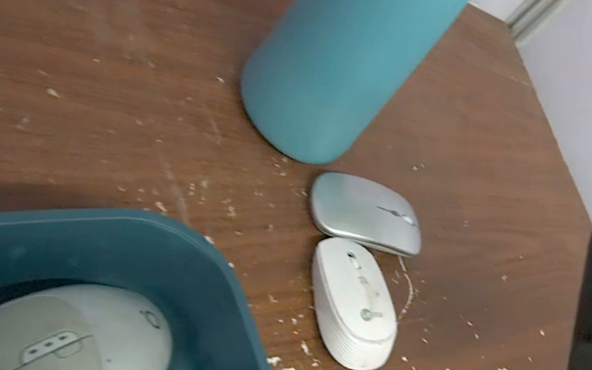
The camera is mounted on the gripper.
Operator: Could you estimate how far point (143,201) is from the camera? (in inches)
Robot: 13.6 inches
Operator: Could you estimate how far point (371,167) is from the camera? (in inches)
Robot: 18.7 inches
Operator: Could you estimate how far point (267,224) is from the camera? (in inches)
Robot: 15.1 inches
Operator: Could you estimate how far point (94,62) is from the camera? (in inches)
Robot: 15.0 inches
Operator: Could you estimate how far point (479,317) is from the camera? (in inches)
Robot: 17.9 inches
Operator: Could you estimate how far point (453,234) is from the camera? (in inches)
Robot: 19.4 inches
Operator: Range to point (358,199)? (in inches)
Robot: 16.3 inches
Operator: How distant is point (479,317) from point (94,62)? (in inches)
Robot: 14.0 inches
